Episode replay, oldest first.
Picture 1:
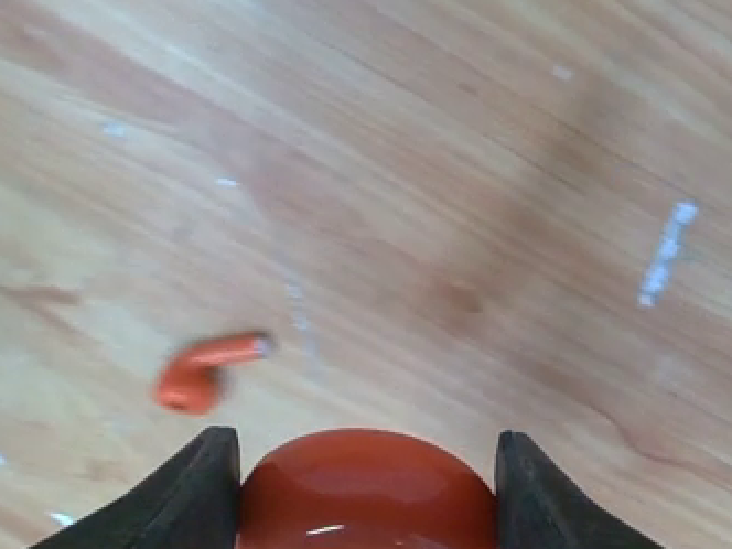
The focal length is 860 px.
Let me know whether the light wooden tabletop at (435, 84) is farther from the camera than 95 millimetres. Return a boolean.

true

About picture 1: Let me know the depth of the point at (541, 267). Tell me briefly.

About 202 millimetres from the camera.

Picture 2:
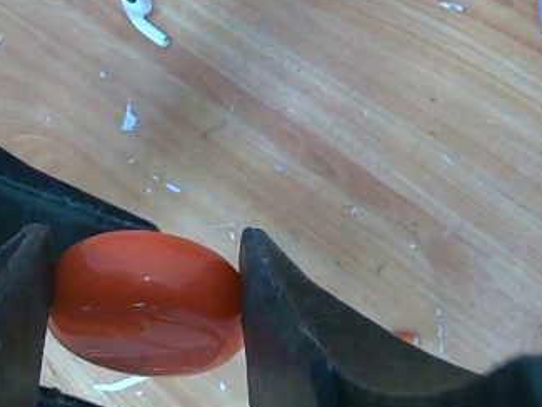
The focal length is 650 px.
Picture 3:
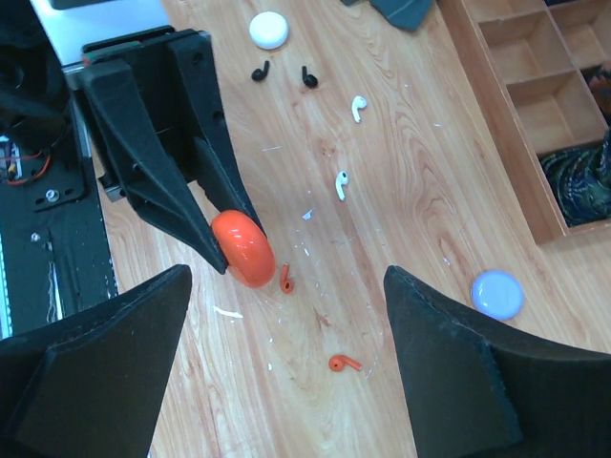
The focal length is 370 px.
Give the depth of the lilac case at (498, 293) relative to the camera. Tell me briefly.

Roughly 371 millimetres.

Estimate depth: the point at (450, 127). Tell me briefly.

Depth: 443 millimetres.

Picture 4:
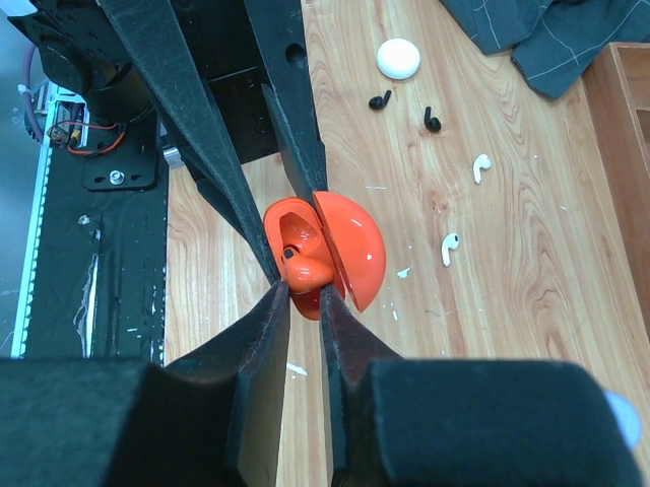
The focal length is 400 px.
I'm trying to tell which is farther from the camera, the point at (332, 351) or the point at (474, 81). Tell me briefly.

The more distant is the point at (474, 81).

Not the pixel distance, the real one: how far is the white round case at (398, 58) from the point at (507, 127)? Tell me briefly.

roughly 146 millimetres

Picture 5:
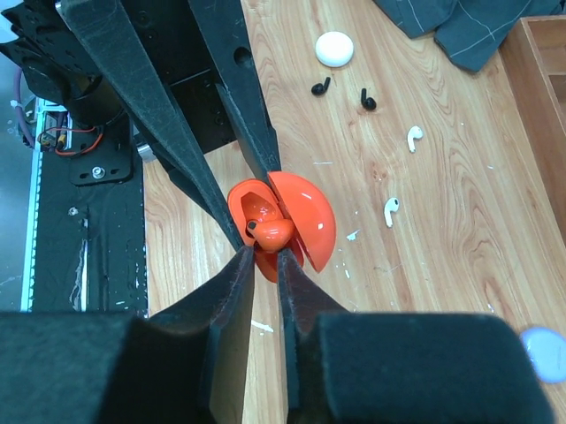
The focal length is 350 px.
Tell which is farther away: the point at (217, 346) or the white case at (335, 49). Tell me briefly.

It would be the white case at (335, 49).

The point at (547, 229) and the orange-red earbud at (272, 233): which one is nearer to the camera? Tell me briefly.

It looks like the orange-red earbud at (272, 233) is nearer.

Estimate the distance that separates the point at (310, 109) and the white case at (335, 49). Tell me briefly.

It's about 89 millimetres.

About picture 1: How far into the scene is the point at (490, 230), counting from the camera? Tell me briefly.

About 202 millimetres.

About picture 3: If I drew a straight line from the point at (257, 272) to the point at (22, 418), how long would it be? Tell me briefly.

About 152 millimetres.

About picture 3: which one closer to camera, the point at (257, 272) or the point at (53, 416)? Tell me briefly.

The point at (53, 416), it seems.

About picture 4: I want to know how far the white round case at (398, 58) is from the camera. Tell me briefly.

Around 444 millimetres.

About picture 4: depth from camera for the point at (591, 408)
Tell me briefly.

About 32 millimetres from the camera.

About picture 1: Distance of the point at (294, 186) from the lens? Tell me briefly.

It's about 207 millimetres away.

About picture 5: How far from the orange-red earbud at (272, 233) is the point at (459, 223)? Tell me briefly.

Roughly 321 millimetres in a straight line.

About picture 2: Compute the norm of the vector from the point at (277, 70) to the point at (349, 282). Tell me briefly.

103 millimetres

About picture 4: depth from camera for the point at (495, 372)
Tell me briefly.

33 millimetres, roughly.

